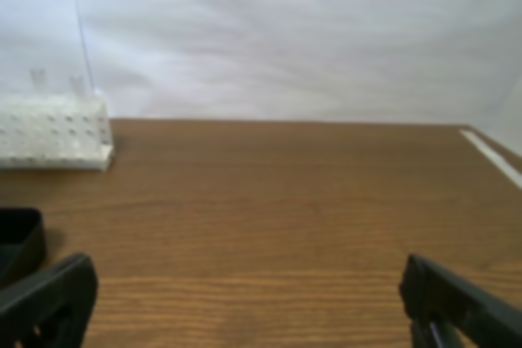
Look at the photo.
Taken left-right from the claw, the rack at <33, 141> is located 30.7 cm to the left.
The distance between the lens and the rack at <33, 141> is 41.9 cm.
